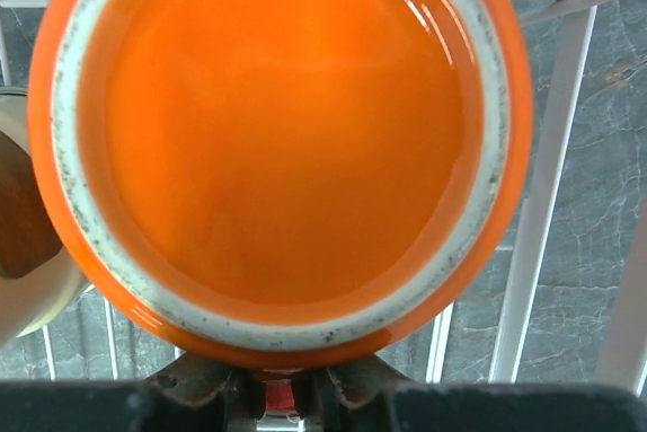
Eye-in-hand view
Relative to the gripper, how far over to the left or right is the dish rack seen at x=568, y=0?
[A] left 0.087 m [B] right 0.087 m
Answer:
[B] right 0.087 m
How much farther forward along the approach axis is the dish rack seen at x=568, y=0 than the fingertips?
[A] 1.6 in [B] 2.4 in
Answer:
[B] 2.4 in
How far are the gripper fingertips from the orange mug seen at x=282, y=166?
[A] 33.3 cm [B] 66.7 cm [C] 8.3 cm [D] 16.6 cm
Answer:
[C] 8.3 cm
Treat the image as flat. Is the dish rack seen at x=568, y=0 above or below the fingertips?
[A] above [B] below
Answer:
[A] above
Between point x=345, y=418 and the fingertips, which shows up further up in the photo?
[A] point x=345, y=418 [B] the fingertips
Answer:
[B] the fingertips
